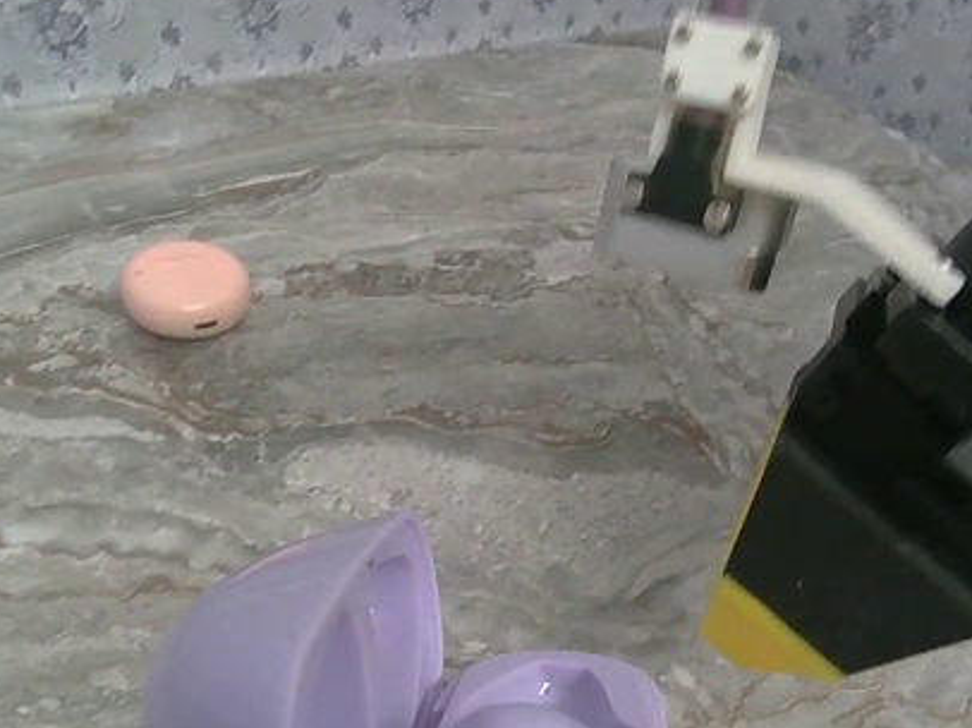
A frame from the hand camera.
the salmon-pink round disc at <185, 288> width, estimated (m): 0.047
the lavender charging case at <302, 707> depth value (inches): 2.1
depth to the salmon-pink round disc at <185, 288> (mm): 360
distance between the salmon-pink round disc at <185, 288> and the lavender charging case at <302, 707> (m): 0.335
